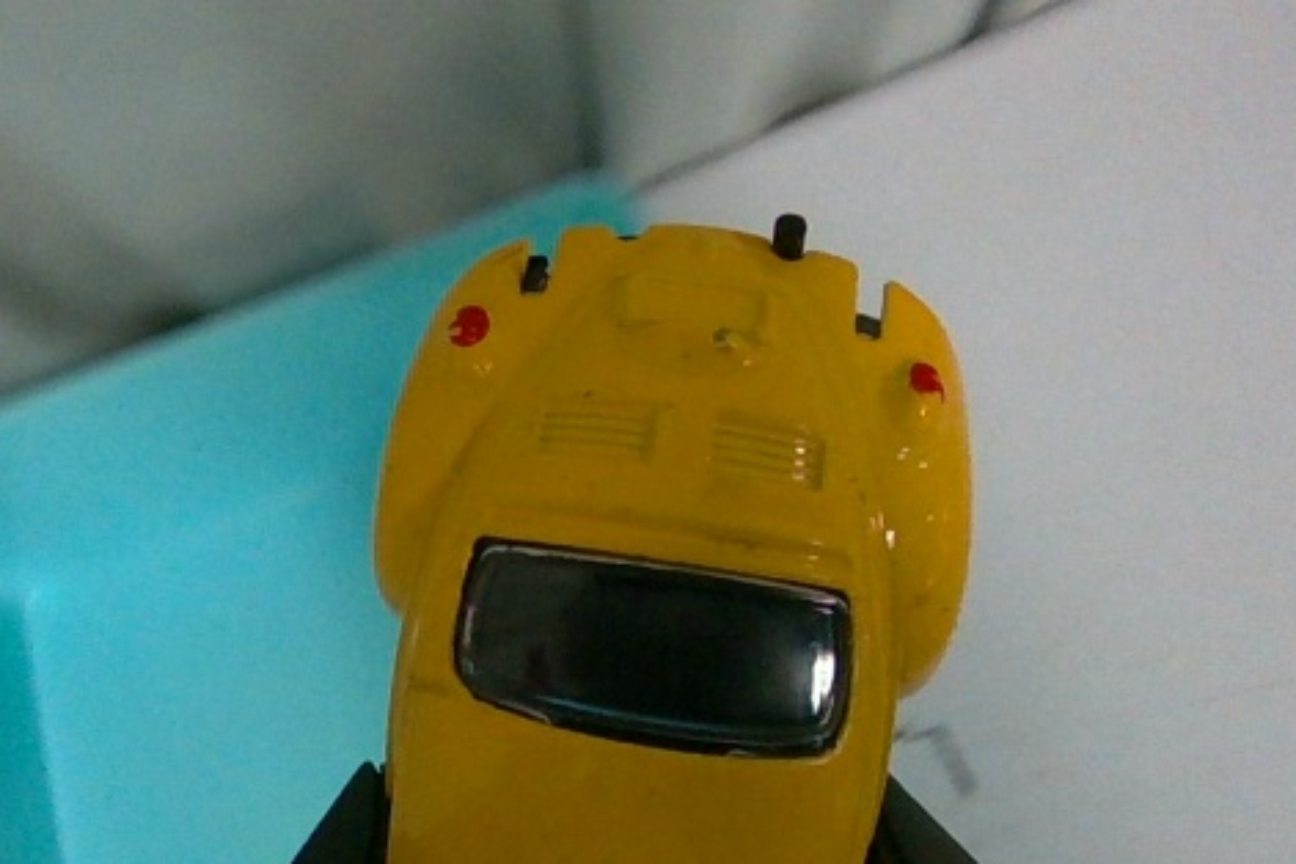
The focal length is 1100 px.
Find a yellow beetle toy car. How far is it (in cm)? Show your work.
Location: (675, 524)
Endpoints: (400, 652), (895, 708)
Size in pixels = sqrt((895 - 400)**2 + (708 - 652)**2) = 498 px
Physical size ~ 3.5 cm
Depth = focal length * physical size / size in pixels = 1100 * 3.5 / 498 = 7.7 cm
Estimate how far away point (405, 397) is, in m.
0.089
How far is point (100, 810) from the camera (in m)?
0.351
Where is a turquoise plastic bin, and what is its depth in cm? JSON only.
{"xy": [70, 639], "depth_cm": 36.5}
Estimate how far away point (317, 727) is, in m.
0.340
